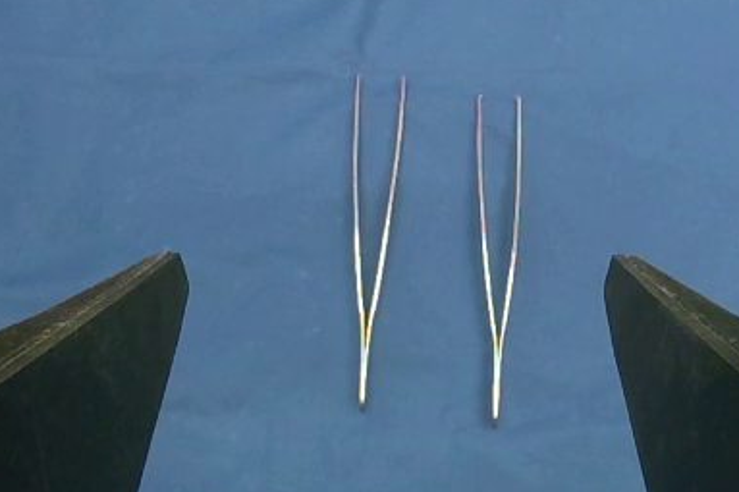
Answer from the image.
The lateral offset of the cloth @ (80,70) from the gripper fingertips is 5.8 in left.
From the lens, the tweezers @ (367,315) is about 11.7 in away.
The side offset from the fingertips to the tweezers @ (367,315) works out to 0.6 in left.
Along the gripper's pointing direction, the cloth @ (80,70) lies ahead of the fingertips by 6.7 in.
